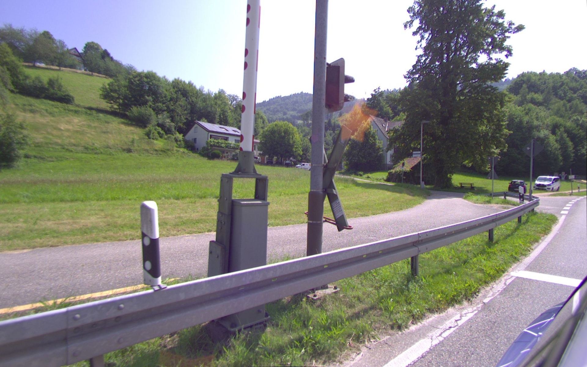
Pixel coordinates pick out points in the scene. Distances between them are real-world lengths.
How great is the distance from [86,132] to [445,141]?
61.9 m

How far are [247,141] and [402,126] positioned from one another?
38705 mm

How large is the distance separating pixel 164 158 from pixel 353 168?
40556 mm

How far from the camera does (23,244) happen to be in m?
5.08

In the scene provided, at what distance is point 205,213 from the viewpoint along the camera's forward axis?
8.50 meters

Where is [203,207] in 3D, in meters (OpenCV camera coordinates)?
(-2.68, 0.82, 9.47)

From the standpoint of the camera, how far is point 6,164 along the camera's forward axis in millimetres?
36517

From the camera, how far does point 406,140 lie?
128ft

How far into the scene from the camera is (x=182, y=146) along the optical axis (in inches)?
2736

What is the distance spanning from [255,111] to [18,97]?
3554 inches

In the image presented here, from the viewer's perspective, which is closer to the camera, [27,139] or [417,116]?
[417,116]

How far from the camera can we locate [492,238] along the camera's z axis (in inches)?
281

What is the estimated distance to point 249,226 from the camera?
7.57 metres

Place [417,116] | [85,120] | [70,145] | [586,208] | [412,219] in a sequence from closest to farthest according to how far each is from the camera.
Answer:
[412,219] < [586,208] < [417,116] < [70,145] < [85,120]

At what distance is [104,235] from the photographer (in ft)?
19.8

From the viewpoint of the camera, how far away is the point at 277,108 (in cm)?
314

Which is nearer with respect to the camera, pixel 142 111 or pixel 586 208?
pixel 586 208

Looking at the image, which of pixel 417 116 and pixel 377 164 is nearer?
pixel 417 116

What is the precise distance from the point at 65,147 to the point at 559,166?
96.2 meters

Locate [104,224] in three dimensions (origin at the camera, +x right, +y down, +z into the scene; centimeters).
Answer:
(-408, 96, 670)

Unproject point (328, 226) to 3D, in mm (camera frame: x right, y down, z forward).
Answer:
(1021, 1173, 7934)

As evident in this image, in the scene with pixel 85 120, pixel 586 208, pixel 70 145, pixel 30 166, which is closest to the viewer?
pixel 586 208

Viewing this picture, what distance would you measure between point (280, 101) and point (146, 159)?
186 ft
